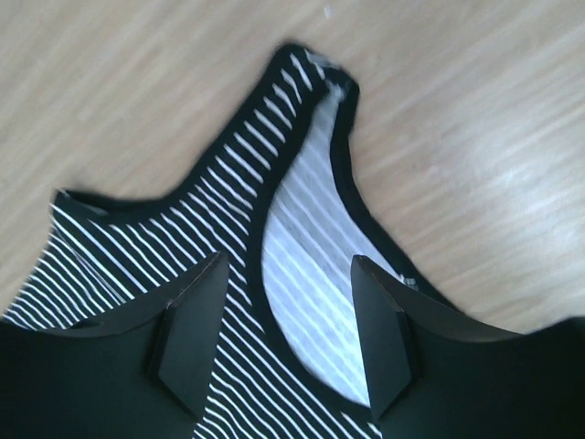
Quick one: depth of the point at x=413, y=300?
From where the picture was taken, the point at x=413, y=300 is about 0.094 m away.
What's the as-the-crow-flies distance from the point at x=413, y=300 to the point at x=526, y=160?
The distance from the point at x=413, y=300 to the point at x=526, y=160 is 0.138 m.
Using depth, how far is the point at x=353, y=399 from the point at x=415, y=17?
The segment joining the point at x=353, y=399 and the point at x=415, y=17 has a length of 0.235 m.
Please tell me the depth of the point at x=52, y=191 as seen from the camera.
In camera coordinates, the point at x=52, y=191 has a depth of 0.275 m.
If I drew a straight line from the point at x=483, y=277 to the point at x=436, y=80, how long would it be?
Measured in 3D, the distance from the point at x=483, y=277 to the point at x=436, y=80 is 0.113 m.
